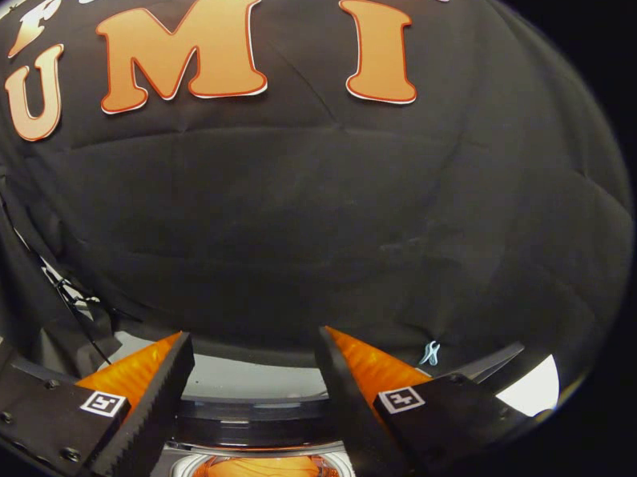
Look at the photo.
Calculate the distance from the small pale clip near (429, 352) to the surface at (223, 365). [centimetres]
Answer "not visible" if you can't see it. about 95.3 centimeters
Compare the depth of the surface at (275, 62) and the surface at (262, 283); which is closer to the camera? the surface at (275, 62)
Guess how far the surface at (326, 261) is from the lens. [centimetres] about 70.8 centimeters
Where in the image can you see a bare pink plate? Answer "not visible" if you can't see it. not visible
